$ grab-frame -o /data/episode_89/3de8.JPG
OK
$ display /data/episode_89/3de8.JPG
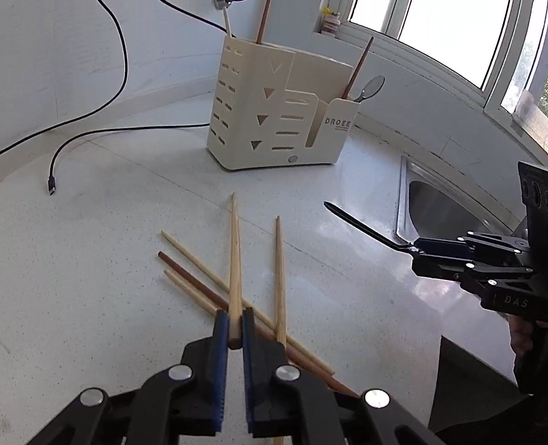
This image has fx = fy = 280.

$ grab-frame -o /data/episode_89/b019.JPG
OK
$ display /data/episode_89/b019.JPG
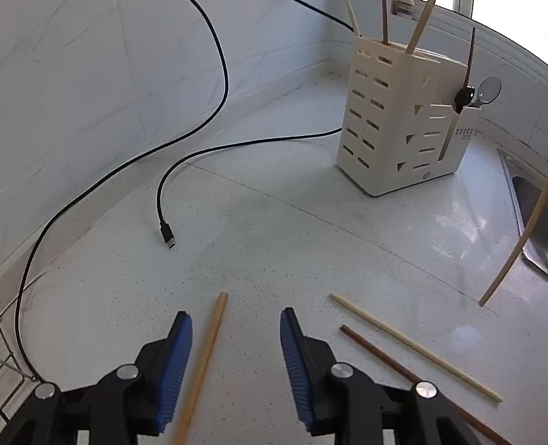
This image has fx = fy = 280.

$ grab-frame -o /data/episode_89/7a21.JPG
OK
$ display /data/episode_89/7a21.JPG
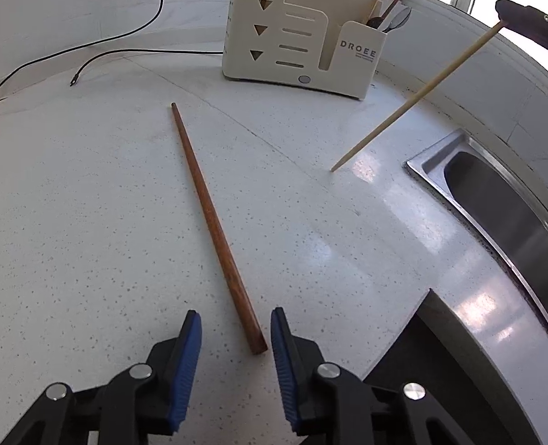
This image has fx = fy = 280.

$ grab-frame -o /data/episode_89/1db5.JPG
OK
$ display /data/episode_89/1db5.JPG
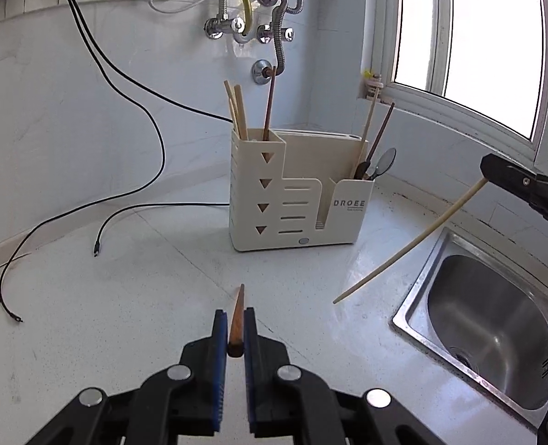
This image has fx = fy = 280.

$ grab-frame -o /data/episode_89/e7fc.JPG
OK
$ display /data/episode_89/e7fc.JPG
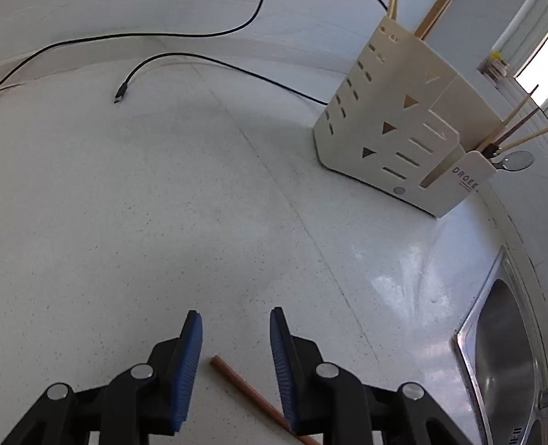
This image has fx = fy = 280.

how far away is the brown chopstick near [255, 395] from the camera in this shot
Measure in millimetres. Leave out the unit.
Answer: 147
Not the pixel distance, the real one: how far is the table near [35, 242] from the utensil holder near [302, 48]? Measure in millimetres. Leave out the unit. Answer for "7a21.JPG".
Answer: 356
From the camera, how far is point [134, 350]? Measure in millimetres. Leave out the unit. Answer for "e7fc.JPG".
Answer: 136
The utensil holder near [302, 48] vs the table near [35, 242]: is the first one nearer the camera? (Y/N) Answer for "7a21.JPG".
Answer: N
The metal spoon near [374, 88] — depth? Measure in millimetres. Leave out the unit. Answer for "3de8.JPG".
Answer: 386
